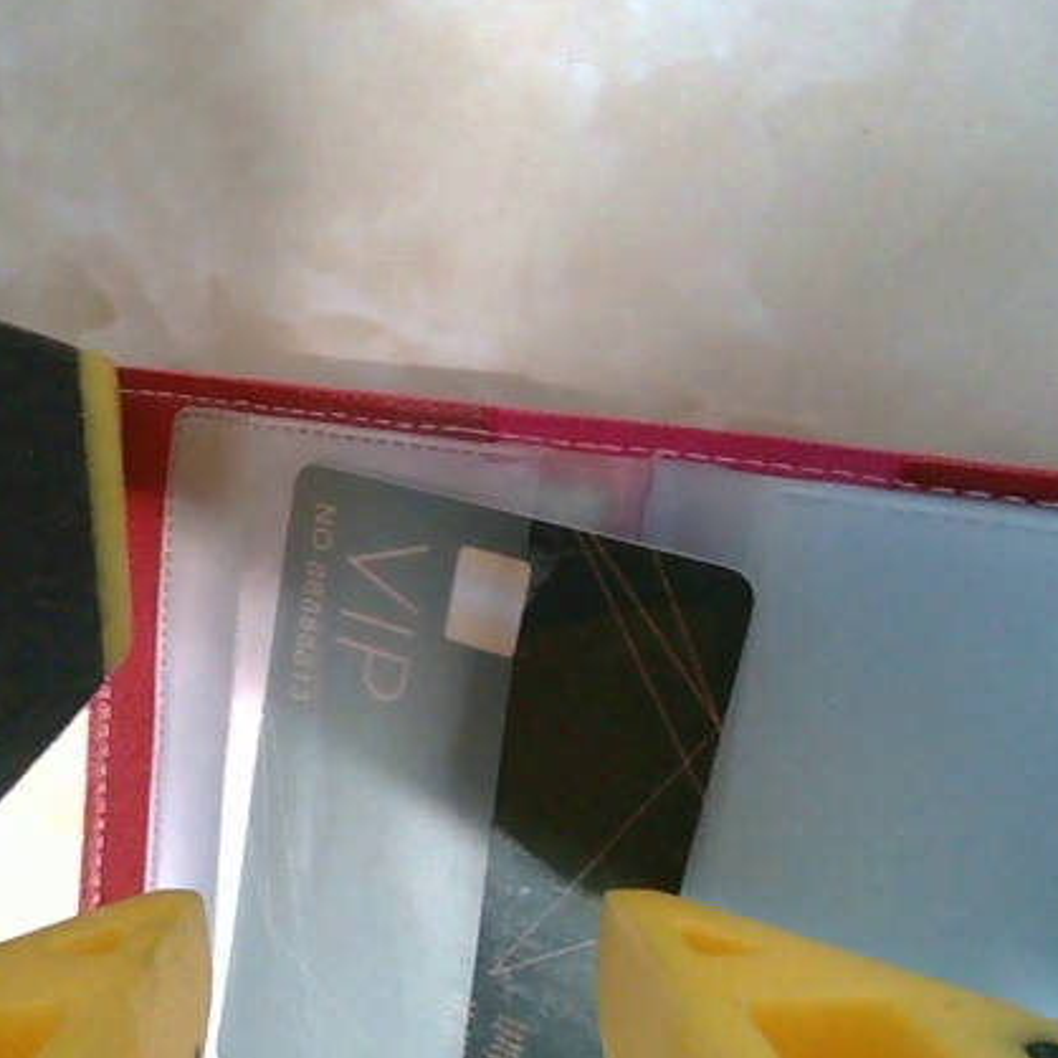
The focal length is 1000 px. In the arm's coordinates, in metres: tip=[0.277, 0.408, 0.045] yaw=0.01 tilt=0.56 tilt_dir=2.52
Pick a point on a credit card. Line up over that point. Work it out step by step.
Credit card: at (398, 704)
Going straight down, the gripper lands at: (525, 816)
Gap right in the image ≈ -0.017 m
Gap up in the image ≈ 0.012 m
Image right, in the arm's axes = (cos(yaw), sin(yaw)) = (cos(0.01), sin(0.01)) = (1.000, 0.010)
Image up, in the arm's axes = (-sin(yaw), cos(yaw)) = (-0.010, 1.000)
Move = gap right · image right + gap up · image up = -0.017 · (1.000, 0.010) + 0.012 · (-0.010, 1.000) = (-0.017, 0.012) m
Target = tip + move = (0.277, 0.408) + (-0.017, 0.012) = (0.260, 0.420) m
Distance to move = √((-0.017)² + 0.012²) = 0.021 m
Lined up before the move (within 0.02 m)? 0.021 ≥ 0.02, so no
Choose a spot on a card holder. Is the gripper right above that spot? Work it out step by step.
Card holder: at (418, 418)
Going straight down, the gripper lands at: (525, 816)
Gap right in the image ≈ -0.014 m
Gap up in the image ≈ 0.048 m
Image right, in the arm's axes = (cos(yaw), sin(yaw)) = (cos(0.01), sin(0.01)) = (1.000, 0.010)
Image up, in the arm's axes = (-sin(yaw), cos(yaw)) = (-0.010, 1.000)
Move = gap right · image right + gap up · image up = -0.014 · (1.000, 0.010) + 0.048 · (-0.010, 1.000) = (-0.014, 0.048) m
Target = tip + move = (0.277, 0.408) + (-0.014, 0.048) = (0.263, 0.456) m
Distance to move = √((-0.014)² + 0.048²) = 0.050 m
Lined up (within 0.02 m)? 0.050 ≥ 0.02, so no
